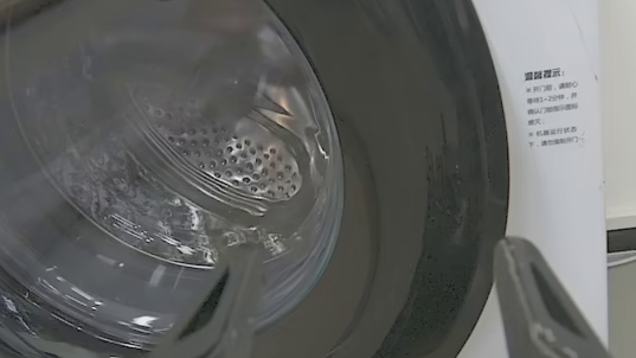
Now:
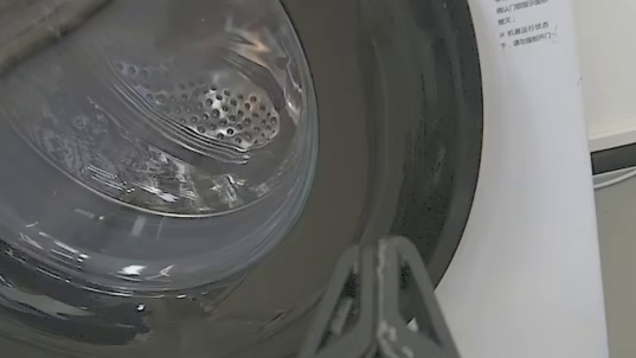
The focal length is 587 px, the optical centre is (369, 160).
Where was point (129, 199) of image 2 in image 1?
[148, 248]
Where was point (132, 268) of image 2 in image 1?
[144, 319]
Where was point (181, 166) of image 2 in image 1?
[202, 222]
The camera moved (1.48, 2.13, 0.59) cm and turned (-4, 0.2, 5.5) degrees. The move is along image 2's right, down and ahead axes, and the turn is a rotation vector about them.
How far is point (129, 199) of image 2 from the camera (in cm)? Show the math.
Same point in image 1: (148, 248)
Lens distortion: small
With the camera's turn undone = (148, 248) rotated by (4, -0.2, -5.5) degrees = (155, 227)
Disparity in y = 227 - 199 = 28 px
Pixels from centre = 227 - 160 = 67 px
Depth = (focal length * move down - pixels from centre * move ahead) / disparity = (587 * 2.13 - 67 * 0.59) / 28 = (1250.31 - 39.53) / 28 = 1210.78 / 28 = 43.2 cm
